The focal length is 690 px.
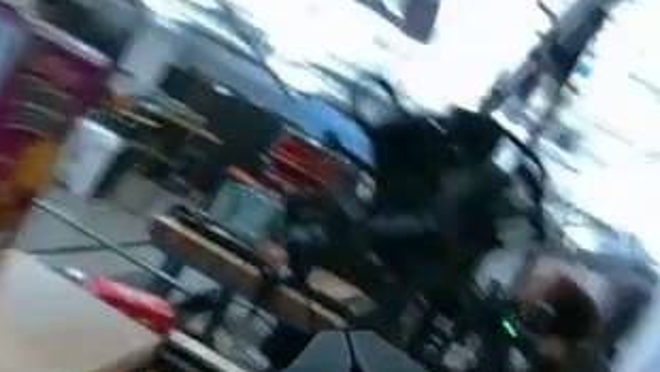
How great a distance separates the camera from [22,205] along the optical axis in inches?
14.97

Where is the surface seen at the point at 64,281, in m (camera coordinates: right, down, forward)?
(-0.157, 0.056, 0.396)

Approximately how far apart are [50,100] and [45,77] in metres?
0.01

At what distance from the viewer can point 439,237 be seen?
1.600 ft

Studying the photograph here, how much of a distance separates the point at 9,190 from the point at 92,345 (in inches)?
3.98

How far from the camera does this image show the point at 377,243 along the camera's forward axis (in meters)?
0.51

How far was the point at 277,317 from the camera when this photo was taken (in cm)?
181.4

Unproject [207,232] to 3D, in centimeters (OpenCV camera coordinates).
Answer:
(-35.8, 13.8, 198.6)

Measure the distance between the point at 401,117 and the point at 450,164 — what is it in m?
0.05

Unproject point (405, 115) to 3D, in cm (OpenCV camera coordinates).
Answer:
(5.5, -5.1, 52.5)

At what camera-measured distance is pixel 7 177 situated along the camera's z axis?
36.1cm

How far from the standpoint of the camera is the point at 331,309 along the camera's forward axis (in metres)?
1.89

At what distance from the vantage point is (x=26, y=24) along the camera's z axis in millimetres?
328

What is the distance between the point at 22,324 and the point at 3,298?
0.02 meters

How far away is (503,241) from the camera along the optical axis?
0.49 metres

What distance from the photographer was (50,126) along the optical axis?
1.228ft
